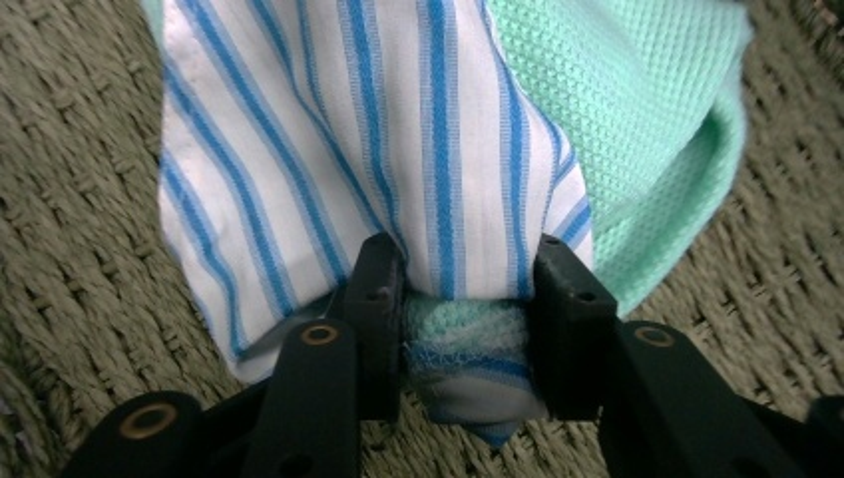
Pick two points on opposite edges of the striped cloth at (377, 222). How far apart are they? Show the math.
Real size ≈ 9.3 cm
Edges: (164, 222), (588, 222)
Size in the image = 588 − 164 = 424 px
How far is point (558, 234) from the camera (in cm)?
9.5
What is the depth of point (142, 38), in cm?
12.6
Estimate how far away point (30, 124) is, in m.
0.124
